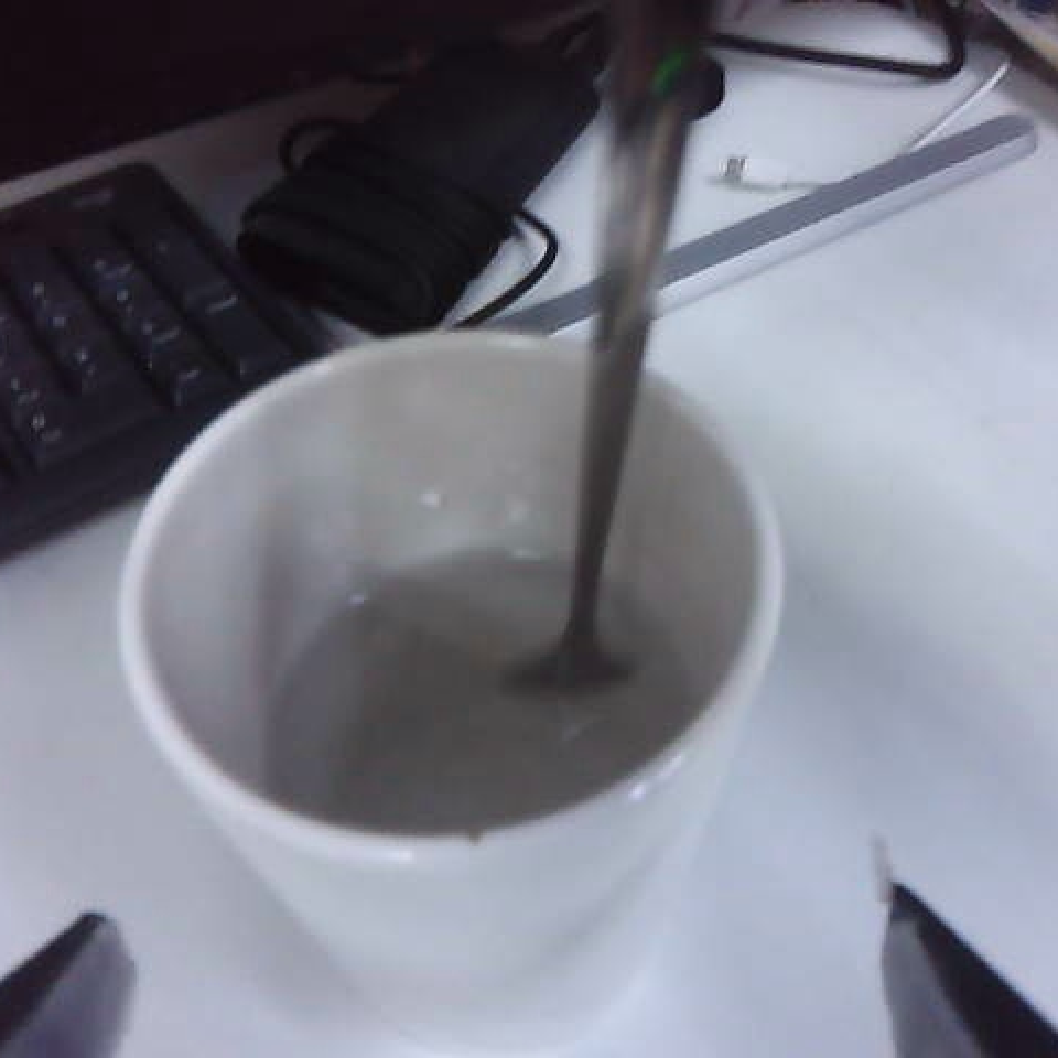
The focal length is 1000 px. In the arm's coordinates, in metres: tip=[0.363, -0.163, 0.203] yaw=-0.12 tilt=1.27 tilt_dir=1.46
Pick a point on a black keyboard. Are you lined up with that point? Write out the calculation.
Black keyboard: pixel (25, 375)
Where the gripper would land if lowered straight down: below the image
Error right in the image ≈ -0.156 m
Error up in the image ≈ 0.189 m
Image right, in the arm's axes = (cos(yaw), sin(yaw)) = (cos(-0.12), sin(-0.12)) = (0.993, -0.120)
Image up, in the arm's axes = (-sin(yaw), cos(yaw)) = (0.120, 0.993)
Move = error right · image right + error up · image up = -0.156 · (0.993, -0.120) + 0.189 · (0.120, 0.993) = (-0.132, 0.206) m
Goal = tip + move = (0.363, -0.163) + (-0.132, 0.206) = (0.231, 0.043) m
Distance to move = √((-0.132)² + 0.206²) = 0.245 m
Lined up (within 0.02 m)? 0.245 ≥ 0.02, so no
